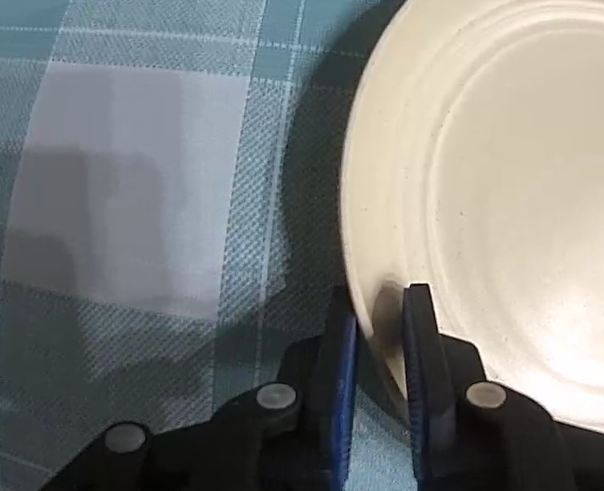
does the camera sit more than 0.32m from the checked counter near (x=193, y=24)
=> nope
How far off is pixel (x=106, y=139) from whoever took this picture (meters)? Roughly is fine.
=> 0.14m
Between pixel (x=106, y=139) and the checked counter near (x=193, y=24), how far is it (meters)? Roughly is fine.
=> 0.05m
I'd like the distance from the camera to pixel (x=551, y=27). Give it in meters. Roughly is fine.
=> 0.14m
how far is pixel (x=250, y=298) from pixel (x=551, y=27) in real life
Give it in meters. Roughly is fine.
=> 0.13m
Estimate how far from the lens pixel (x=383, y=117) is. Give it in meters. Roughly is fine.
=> 0.12m
